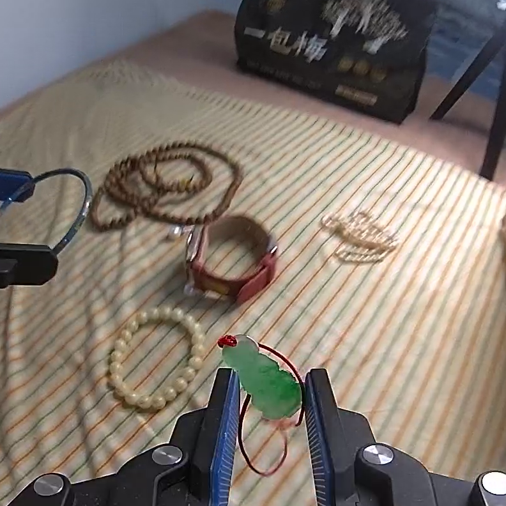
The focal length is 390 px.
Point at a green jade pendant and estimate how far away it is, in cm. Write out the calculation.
Position in the image: (274, 391)
Endpoints: (219, 342), (295, 411)
Size in the image = √((295 - 219)² + (411 - 342)²) = 103 px
True size ≈ 3.3 cm
Distance = focal length · true size / size in the image = 390 · 3.3 / 103 = 12.5 cm
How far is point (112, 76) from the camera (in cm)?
43.8
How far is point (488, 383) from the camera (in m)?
0.207
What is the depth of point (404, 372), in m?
0.212
